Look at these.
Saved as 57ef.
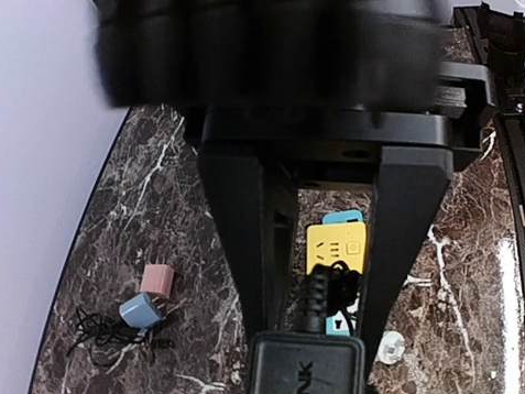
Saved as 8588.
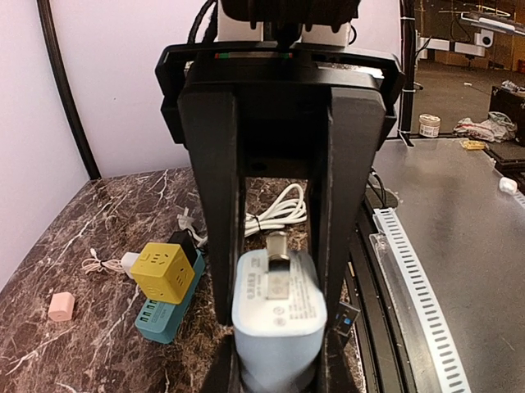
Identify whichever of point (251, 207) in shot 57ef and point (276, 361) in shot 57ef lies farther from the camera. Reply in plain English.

Point (251, 207) in shot 57ef is deeper.

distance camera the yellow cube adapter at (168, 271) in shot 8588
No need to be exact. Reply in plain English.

333 millimetres.

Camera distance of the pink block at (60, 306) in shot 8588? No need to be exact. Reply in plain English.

The pink block at (60, 306) in shot 8588 sits about 364 millimetres away.

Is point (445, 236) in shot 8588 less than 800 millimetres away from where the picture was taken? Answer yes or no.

Yes.

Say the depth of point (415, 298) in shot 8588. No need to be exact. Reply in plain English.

333 millimetres from the camera.

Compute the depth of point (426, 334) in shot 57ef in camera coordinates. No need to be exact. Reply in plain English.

About 363 millimetres.

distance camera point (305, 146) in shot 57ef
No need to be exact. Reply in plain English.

It's about 102 millimetres away.

